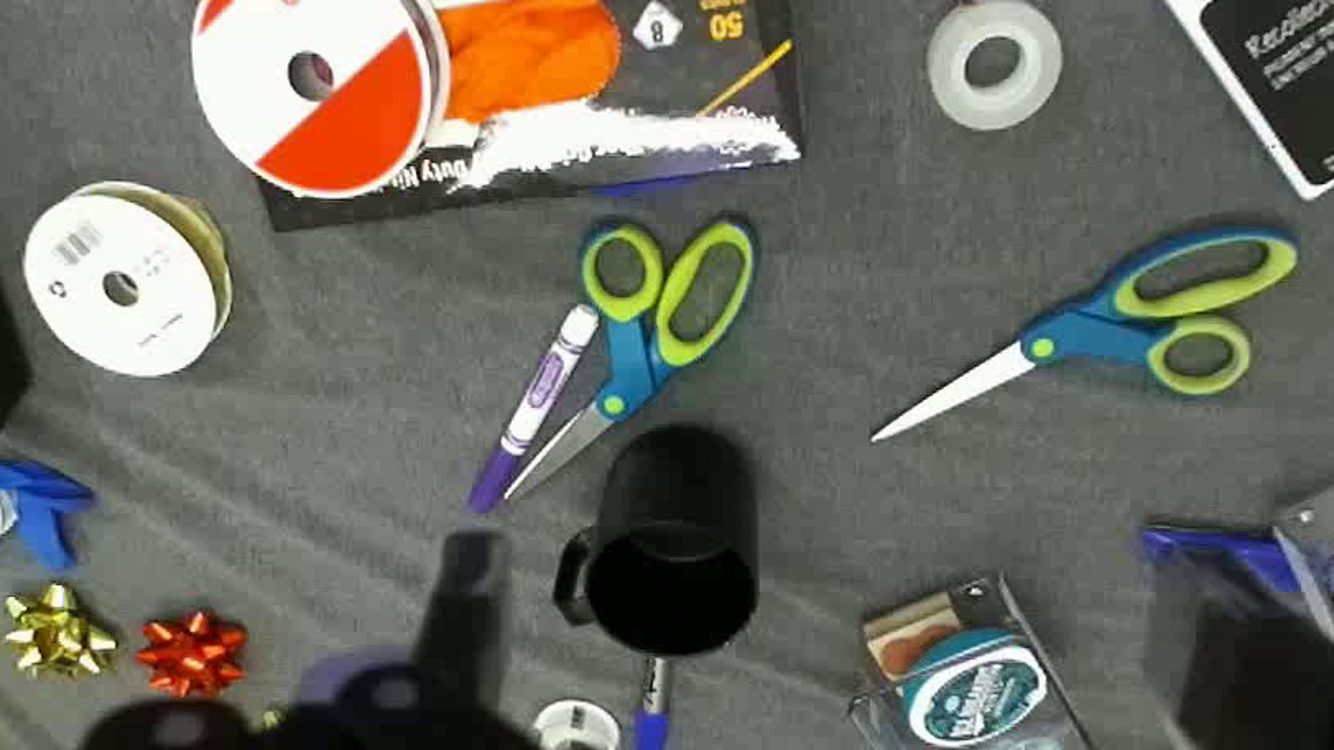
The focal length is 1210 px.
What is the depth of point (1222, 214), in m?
0.560
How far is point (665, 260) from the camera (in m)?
0.599
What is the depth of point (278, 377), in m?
0.666
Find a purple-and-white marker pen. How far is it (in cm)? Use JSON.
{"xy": [584, 321], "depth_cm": 61.7}
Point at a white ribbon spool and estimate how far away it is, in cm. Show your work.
Position in the image: (992, 17)
Endpoints: (928, 62), (1061, 62)
Apparent size = 1061 - 928 = 133 px
Physical size: about 5.7 cm
Distance from the camera = focal length * physical size / apparent size = 1210 * 5.7 / 133 = 51.9 cm
